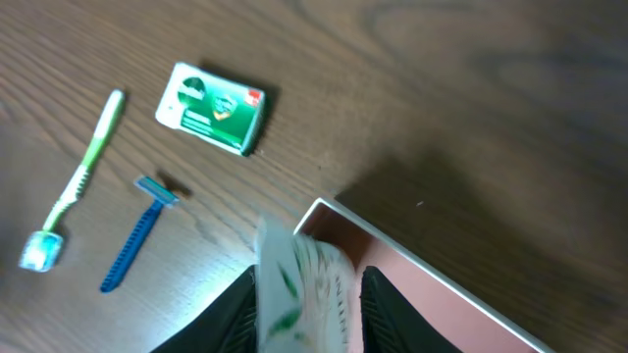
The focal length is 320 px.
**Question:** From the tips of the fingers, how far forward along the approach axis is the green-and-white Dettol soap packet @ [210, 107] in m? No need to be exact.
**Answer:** 0.19 m

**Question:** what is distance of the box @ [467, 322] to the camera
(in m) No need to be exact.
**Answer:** 0.25 m

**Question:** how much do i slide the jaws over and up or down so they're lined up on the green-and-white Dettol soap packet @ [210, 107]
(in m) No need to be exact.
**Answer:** 0.09 m left, then 0.01 m up

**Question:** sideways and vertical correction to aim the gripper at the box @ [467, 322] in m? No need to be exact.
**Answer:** 0.12 m right, then 0.14 m down

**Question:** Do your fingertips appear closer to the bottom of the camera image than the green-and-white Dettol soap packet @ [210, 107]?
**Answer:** yes

